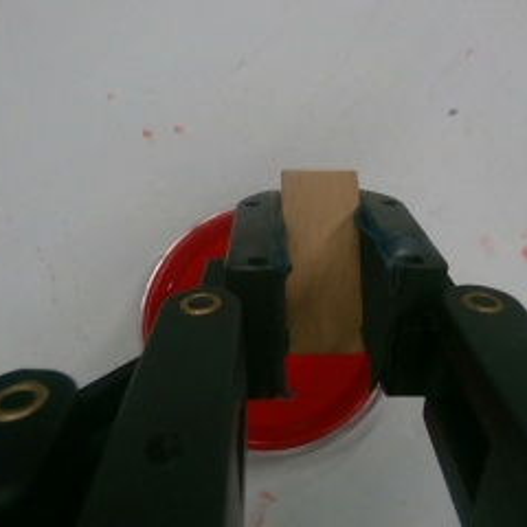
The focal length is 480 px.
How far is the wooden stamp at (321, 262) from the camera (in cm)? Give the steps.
Real span ≈ 3.9 cm
Edge pixels: (319, 171), (324, 353)
Span in pixels = √((324 - 319)² + (353 - 171)²) = 182 px
Distance from the camera = focal length × real span / span in pixels = 480 × 3.9 / 182 = 10.3 cm
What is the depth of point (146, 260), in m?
0.166
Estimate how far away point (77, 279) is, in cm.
16.3
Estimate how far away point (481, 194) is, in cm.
17.4
